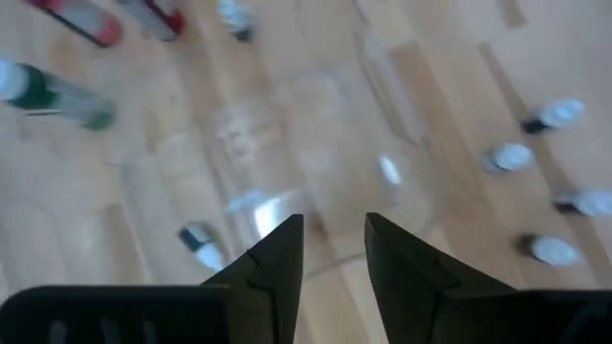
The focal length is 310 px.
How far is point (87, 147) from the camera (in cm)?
30.7
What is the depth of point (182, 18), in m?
0.303
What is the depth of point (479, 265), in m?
0.251
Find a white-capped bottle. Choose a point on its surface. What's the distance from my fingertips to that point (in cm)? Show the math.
Where the fingertips would meet: at (337, 229), depth ≈ 11.0 cm
White-capped bottle: at (511, 157), depth ≈ 22.0 cm
Forward = object depth - fingertip depth = 22.0 - 11.0 = 11.0 cm
Right of the fingertips ≈ 13.5 cm
Down from the fingertips ≈ -3.2 cm
Straight-line distance = √(forward² + right² + down²) = √(11.0² + 13.5² + (-3.2)²) = 17.7 cm
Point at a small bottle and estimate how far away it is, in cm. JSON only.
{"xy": [557, 116], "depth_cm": 21.9}
